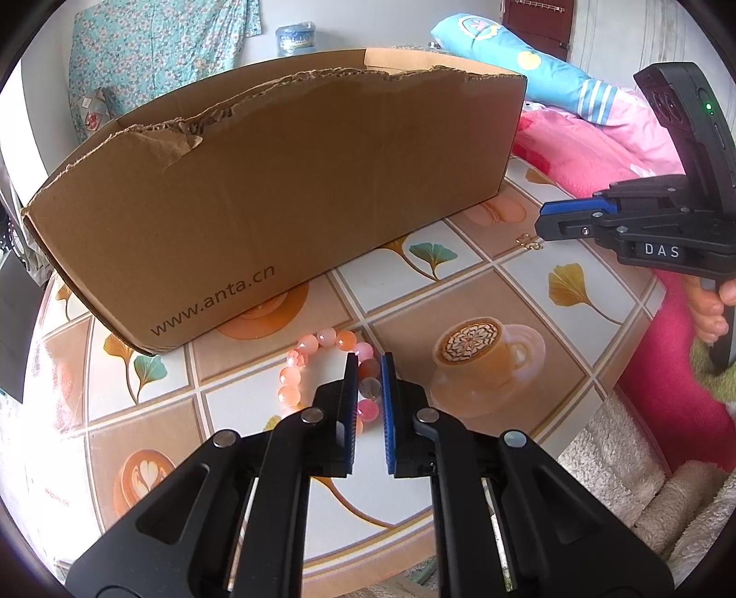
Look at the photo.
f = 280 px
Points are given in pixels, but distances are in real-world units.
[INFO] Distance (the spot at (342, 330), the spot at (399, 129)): 10.6 centimetres
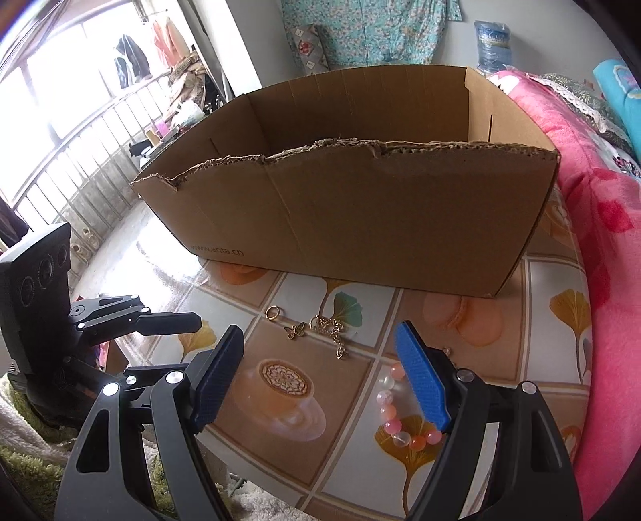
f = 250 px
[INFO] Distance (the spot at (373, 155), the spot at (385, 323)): 11.0 centimetres
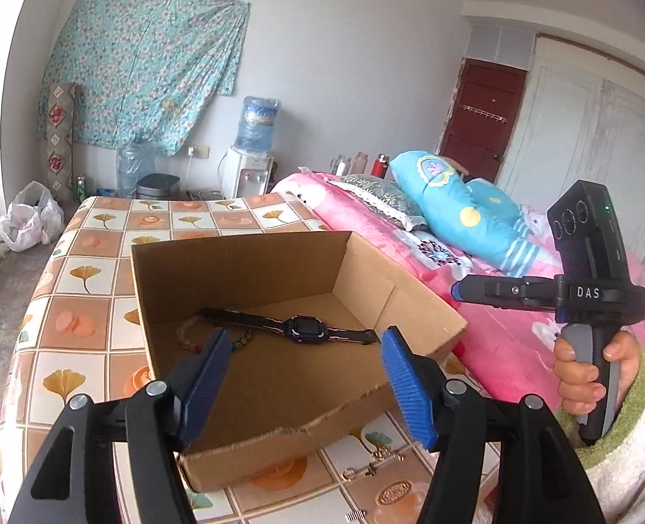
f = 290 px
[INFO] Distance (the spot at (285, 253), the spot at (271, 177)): 181.5 centimetres
